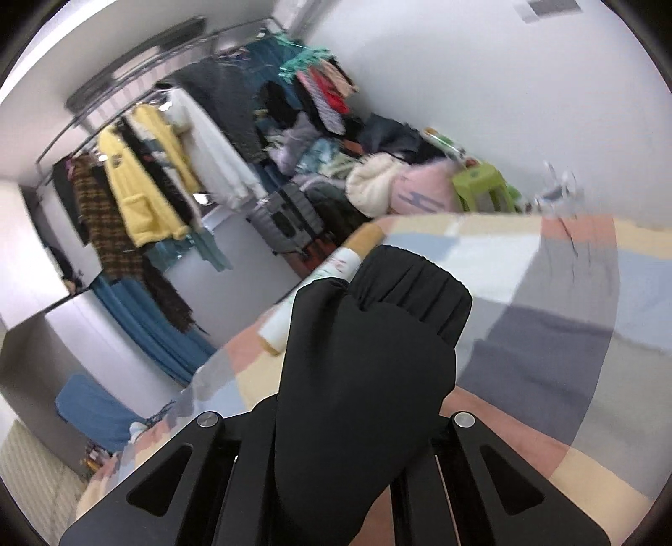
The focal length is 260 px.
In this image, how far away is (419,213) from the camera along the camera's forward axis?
131.5 cm

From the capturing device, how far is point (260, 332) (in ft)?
1.85

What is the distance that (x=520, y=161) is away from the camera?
0.99 m

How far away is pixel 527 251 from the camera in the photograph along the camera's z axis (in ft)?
1.19

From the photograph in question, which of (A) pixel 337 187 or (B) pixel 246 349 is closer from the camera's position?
(B) pixel 246 349

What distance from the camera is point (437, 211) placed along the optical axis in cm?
125.1

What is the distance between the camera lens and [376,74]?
1208 mm

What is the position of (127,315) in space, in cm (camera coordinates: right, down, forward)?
(-153.5, 26.4, 145.6)

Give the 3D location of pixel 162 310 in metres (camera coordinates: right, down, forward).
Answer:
(-0.850, 0.149, 1.075)

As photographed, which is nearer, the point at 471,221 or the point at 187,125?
the point at 471,221

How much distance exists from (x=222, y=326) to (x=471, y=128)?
7.367 feet

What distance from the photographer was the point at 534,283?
12.29 inches

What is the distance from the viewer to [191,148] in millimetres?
1007

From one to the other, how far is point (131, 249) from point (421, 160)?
4.884ft

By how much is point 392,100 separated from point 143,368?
8.035 ft

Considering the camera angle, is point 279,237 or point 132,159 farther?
point 279,237

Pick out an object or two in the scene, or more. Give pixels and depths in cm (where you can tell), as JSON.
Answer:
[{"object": "clothes rack", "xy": [129, 106]}, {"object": "long bolster pillow", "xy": [319, 286]}, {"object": "suitcase", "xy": [286, 219], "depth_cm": 152.6}]

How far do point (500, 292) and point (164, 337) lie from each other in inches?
80.80
